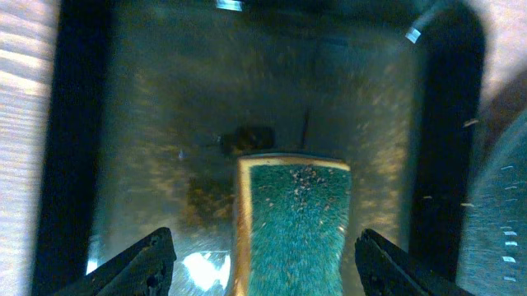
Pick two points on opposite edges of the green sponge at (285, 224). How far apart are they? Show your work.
Actual size ~ 5.1 cm
Edges: (236, 223), (346, 227)
Size in the image = sqrt((346 - 236)**2 + (227 - 223)**2) = 110 px
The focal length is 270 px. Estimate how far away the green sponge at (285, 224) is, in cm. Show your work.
Depth = focal length * actual size / size in the image = 270 * 5.1 / 110 = 12.5 cm
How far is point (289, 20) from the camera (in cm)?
14.8
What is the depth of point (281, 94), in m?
0.149
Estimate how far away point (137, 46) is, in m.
0.141
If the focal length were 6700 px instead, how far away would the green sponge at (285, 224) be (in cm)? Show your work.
Depth = focal length * actual size / size in the image = 6700 * 5.1 / 110 = 310.6 cm
